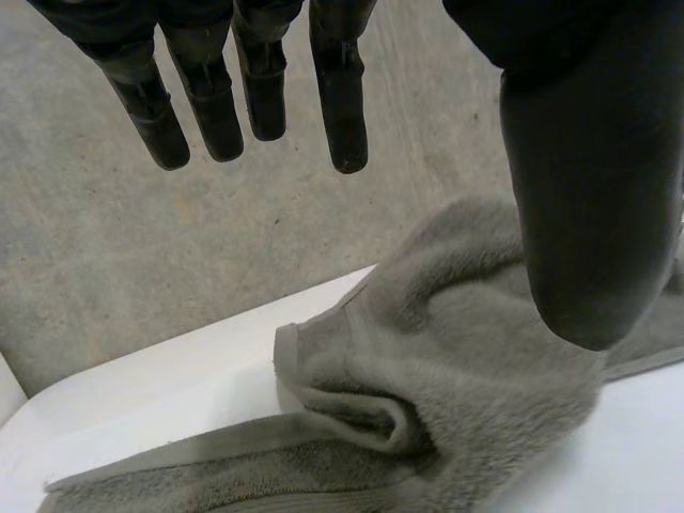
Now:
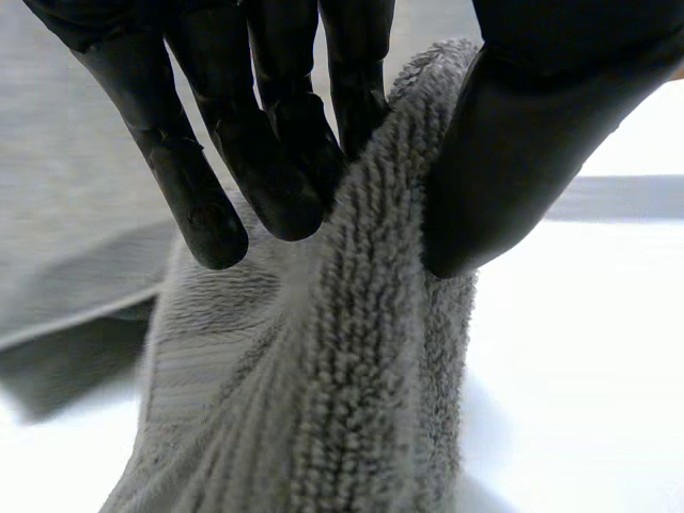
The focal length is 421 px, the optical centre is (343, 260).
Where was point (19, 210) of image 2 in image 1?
[308, 172]
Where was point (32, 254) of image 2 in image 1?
[309, 217]
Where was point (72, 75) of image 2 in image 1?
[377, 43]
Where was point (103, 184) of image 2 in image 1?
[381, 156]
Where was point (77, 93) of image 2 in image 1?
[378, 62]
